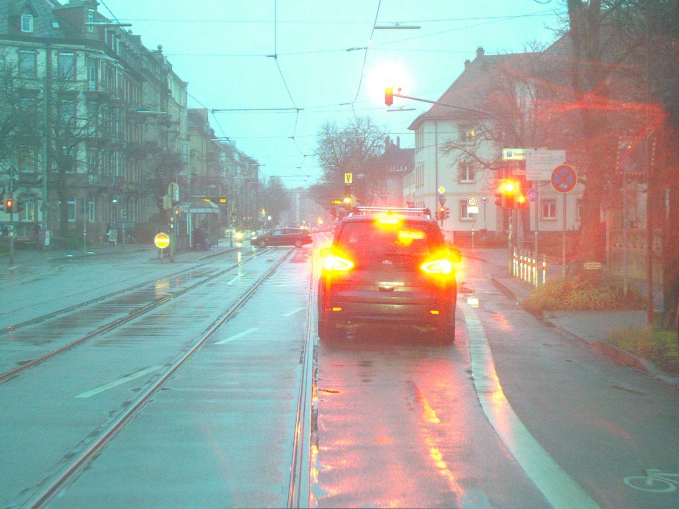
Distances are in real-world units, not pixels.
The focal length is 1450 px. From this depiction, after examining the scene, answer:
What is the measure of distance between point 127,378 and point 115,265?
46.5 m

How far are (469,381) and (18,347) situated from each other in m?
6.68

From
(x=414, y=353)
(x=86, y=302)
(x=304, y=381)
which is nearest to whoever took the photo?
(x=304, y=381)

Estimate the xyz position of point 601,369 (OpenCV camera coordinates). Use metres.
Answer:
(3.06, 1.33, 16.95)

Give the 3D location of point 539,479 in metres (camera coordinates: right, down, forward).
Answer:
(1.25, 1.40, 9.08)

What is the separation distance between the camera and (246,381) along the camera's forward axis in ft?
47.7

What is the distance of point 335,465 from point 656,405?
505 centimetres

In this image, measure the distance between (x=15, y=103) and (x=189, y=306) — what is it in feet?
58.0

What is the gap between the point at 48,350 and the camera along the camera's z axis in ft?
58.7

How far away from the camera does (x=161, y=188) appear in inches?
2395

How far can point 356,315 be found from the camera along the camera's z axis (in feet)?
61.8

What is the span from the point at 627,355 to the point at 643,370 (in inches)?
49.8

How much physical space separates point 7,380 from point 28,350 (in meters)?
3.40

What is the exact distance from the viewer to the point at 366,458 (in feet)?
32.1

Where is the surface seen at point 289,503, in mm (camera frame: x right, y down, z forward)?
(-286, 1405, 8248)

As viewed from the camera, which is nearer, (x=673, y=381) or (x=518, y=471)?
(x=518, y=471)

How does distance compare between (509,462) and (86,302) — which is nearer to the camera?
(509,462)

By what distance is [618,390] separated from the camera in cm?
1502

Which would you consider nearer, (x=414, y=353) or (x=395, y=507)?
(x=395, y=507)

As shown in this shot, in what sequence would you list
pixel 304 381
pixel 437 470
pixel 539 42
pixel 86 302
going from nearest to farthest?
pixel 437 470 < pixel 304 381 < pixel 539 42 < pixel 86 302

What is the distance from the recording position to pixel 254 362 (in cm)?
1652

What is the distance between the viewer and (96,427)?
11227 millimetres

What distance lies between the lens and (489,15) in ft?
159
